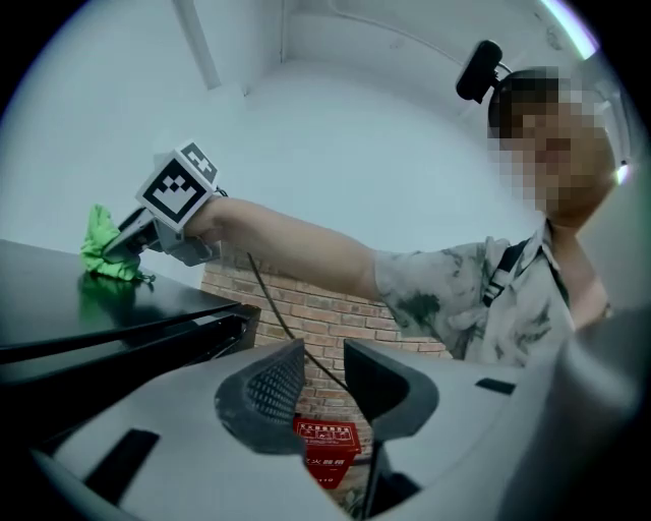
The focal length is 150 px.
pixel x=212, y=204 camera depth	17cm.
pixel x=388, y=324 camera depth	73cm.
pixel x=357, y=276 camera depth	21cm.
pixel x=196, y=176 camera depth	12cm.
